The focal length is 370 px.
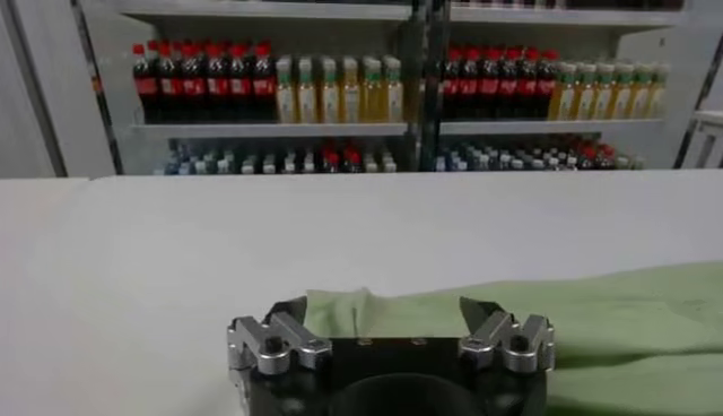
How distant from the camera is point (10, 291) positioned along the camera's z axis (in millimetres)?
318

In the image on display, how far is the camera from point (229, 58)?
115.4cm

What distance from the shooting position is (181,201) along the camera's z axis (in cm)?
48.5

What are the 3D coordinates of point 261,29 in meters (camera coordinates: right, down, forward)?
(-0.371, -0.681, 1.374)

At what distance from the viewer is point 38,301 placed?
308 millimetres

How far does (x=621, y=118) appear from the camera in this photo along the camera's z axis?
4.452 ft

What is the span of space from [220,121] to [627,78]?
141.4 centimetres

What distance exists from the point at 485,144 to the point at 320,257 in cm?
131.3

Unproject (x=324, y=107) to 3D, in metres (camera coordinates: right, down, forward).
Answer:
(-0.122, -0.349, 1.230)

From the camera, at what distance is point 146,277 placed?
34.0 centimetres

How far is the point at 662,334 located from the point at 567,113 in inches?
49.29

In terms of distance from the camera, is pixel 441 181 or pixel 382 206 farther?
pixel 441 181

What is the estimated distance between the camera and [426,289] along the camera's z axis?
0.33 meters

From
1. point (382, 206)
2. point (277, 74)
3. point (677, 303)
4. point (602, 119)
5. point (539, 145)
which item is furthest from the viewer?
point (539, 145)

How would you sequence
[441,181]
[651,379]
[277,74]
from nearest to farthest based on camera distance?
[651,379] → [441,181] → [277,74]

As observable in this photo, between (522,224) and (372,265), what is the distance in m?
0.21

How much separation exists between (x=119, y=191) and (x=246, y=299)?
0.32 m

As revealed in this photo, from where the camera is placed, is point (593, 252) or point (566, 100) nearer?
point (593, 252)

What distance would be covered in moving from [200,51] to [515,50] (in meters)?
1.10

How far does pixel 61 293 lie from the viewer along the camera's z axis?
0.32 metres

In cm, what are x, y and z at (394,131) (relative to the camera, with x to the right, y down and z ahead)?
(11.2, -27.6, 125.6)

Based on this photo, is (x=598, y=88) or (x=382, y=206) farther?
(x=598, y=88)

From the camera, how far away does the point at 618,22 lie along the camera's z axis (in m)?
1.24
